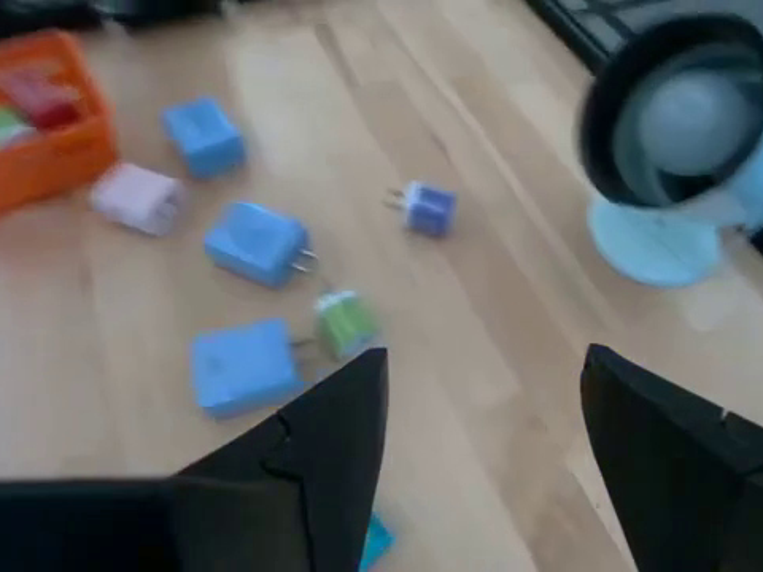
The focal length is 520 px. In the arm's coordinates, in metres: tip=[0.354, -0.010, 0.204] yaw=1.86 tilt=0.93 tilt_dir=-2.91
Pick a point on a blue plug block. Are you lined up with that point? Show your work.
Blue plug block: at (258, 239)
Going straight down, the gripper lands at: (434, 520)
Offset right in the image ≈ -0.123 m
Offset up in the image ≈ 0.172 m
Image right, in the arm's axes = (cos(yaw), sin(yaw)) = (cos(1.86), sin(1.86)) = (-0.285, 0.958)
Image up, in the arm's axes = (-sin(yaw), cos(yaw)) = (-0.958, -0.285)
Move = offset right · image right + offset up · image up = -0.123 · (-0.285, 0.958) + 0.172 · (-0.958, -0.285) = (-0.130, -0.167) m
Goal = tip + move = (0.354, -0.010) + (-0.130, -0.167) = (0.224, -0.177) m
Distance to move = √((-0.130)² + (-0.167)²) = 0.212 m
Lined up (within 0.02 m)? 0.212 ≥ 0.02, so no
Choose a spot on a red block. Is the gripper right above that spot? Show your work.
Red block: at (46, 104)
Going straight down, the gripper lands at: (434, 520)
Offset right in the image ≈ -0.290 m
Offset up in the image ≈ 0.270 m
Image right, in the arm's axes = (cos(yaw), sin(yaw)) = (cos(1.86), sin(1.86)) = (-0.285, 0.958)
Image up, in the arm's axes = (-sin(yaw), cos(yaw)) = (-0.958, -0.285)
Move = offset right · image right + offset up · image up = -0.290 · (-0.285, 0.958) + 0.270 · (-0.958, -0.285) = (-0.176, -0.355) m
Goal = tip + move = (0.354, -0.010) + (-0.176, -0.355) = (0.178, -0.365) m
Distance to move = √((-0.176)² + (-0.355)²) = 0.396 m
Lined up (within 0.02 m)? 0.396 ≥ 0.02, so no
